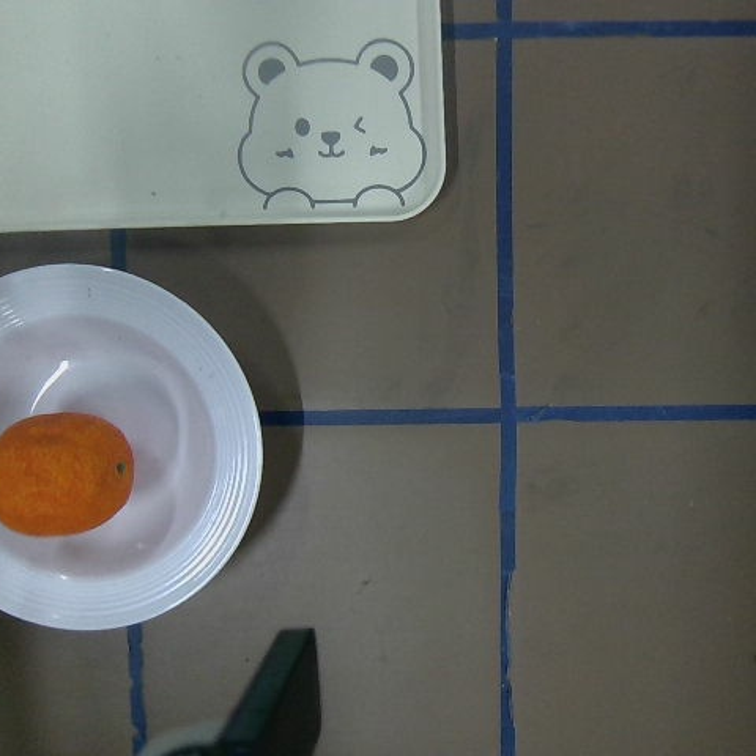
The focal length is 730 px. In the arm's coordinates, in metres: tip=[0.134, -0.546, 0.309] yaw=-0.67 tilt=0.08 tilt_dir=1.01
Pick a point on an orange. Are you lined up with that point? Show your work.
Orange: at (57, 468)
Going straight down, the gripper lands at: (507, 461)
Error right in the picture ≈ -0.251 m
Error up in the picture ≈ 0.009 m
Picture right, in the arm's axes = (cos(yaw), sin(yaw)) = (cos(-0.67), sin(-0.67)) = (0.784, -0.621)
Picture up, in the arm's axes = (-sin(yaw), cos(yaw)) = (0.621, 0.784)
Move = error right × picture right + error up × picture up = -0.251 × (0.784, -0.621) + 0.009 × (0.621, 0.784) = (-0.191, 0.163) m
New position = tip + move = (0.134, -0.546) + (-0.191, 0.163) = (-0.057, -0.383) m
Distance to move = √((-0.191)² + 0.163²) = 0.251 m
Lined up (within 0.02 m)? 0.251 ≥ 0.02, so no
